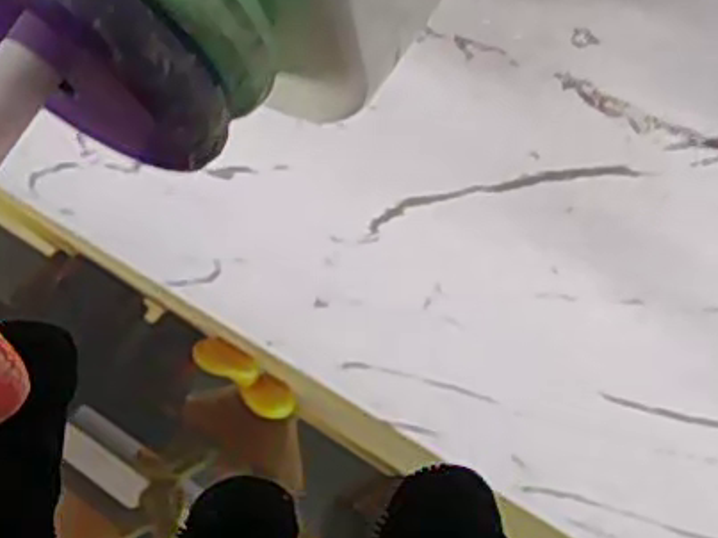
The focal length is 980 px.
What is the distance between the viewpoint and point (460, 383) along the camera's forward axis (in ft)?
1.16

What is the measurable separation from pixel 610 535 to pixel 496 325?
0.15 m

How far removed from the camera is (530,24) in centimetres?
17.0

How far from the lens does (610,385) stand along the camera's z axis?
0.919 ft

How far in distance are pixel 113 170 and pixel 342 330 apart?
11.5cm

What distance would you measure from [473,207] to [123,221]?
25.6cm

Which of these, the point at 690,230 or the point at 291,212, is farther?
the point at 291,212

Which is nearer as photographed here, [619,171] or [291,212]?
[619,171]

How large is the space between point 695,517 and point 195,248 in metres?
0.21

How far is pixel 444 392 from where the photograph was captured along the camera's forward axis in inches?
14.74

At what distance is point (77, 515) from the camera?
0.73m

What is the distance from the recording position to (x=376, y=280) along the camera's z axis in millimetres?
316

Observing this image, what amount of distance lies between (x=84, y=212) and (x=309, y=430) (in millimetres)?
298

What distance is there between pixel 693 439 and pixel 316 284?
13.6 centimetres

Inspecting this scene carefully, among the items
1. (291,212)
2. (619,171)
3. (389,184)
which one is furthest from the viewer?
(291,212)

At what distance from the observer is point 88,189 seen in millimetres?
444

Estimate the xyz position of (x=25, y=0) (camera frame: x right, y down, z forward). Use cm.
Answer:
(-3.8, -3.1, 10.7)

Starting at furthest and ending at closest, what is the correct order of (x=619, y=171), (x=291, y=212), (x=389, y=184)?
1. (x=291, y=212)
2. (x=389, y=184)
3. (x=619, y=171)

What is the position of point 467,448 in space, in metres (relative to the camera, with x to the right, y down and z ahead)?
(0.042, 0.074, 0.421)

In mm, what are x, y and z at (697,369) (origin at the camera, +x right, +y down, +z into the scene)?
(74, 23, 241)

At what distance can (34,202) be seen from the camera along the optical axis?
54.5 cm

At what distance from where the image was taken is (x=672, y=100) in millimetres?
167
